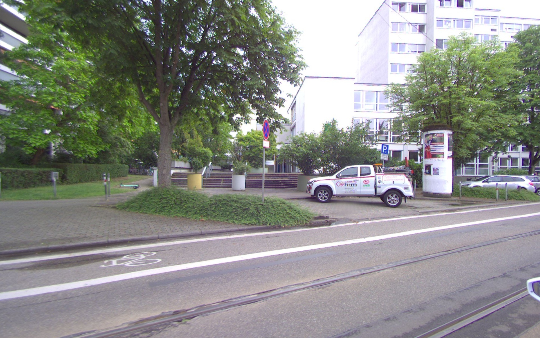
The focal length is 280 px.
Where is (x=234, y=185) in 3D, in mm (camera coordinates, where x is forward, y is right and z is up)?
(17783, -2419, -871)

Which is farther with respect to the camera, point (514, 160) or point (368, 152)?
point (514, 160)

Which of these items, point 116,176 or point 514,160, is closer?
point 116,176

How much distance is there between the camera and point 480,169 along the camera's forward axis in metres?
35.3

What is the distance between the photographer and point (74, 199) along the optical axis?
1079 cm

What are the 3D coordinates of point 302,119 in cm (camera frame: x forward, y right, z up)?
(3222, 352, 582)

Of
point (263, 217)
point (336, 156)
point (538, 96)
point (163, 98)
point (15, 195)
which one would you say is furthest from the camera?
point (538, 96)

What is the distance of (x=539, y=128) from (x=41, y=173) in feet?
125

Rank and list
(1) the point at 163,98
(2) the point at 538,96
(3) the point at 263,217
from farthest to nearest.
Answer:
(2) the point at 538,96 → (1) the point at 163,98 → (3) the point at 263,217

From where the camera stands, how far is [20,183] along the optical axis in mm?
14678

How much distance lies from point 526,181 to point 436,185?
8624mm

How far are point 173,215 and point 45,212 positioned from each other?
12.5 feet

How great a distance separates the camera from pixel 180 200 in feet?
29.5

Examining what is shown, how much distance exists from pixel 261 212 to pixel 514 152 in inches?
2115

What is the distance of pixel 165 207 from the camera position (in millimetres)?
8816

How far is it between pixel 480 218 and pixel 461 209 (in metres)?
2.95

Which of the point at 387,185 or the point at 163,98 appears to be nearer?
the point at 163,98

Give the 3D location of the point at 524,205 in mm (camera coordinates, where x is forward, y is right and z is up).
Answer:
(13229, 12079, -1593)

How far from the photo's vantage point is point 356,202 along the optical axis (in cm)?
1295

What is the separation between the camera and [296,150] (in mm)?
18409

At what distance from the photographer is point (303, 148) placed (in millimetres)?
17309

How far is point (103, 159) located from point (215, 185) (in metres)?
10.2

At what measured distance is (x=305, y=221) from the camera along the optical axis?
8533 millimetres
